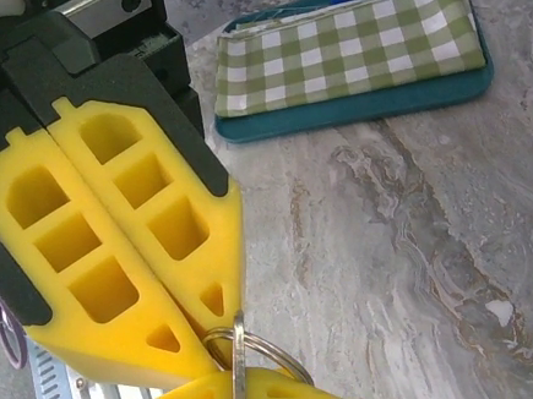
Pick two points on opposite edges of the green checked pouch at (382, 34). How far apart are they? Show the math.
Actual size ≈ 30.1 cm
Endpoints: (218, 70), (472, 16)
Size in the image = √((472 − 218)² + (70 − 16)²) = 260 px
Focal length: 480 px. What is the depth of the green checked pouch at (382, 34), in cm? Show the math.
Depth = focal length × actual size ÷ size in the image = 480 × 30.1 ÷ 260 = 55.6 cm
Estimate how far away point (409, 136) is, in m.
0.49
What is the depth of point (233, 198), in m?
0.10
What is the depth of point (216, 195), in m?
0.10
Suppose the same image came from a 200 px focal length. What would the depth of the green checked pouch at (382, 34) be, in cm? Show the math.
Depth = focal length × actual size ÷ size in the image = 200 × 30.1 ÷ 260 = 23.2 cm
